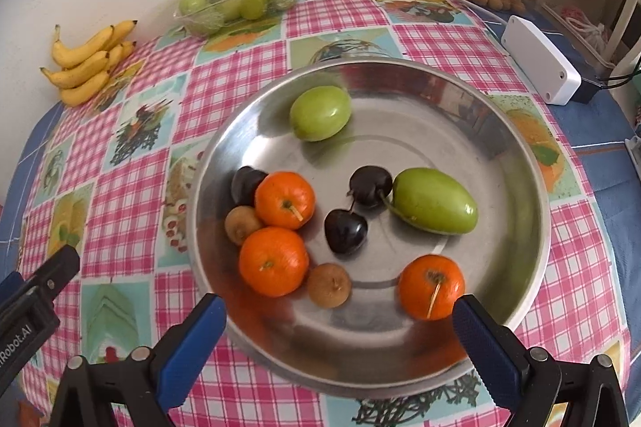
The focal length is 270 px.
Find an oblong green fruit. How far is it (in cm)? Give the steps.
Position in the image: (429, 198)
Opposite edges: (428, 229), (442, 172)
Size in the image = √((442 - 428)² + (229 - 172)²) = 59 px
Real size ≈ 3.4 cm
Distance = focal length · real size / size in the image = 270 · 3.4 / 59 = 15.6 cm
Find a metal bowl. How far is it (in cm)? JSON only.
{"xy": [414, 116], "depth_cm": 20.3}
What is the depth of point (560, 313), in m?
0.135
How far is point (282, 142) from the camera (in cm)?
20.6
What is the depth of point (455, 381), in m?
0.132
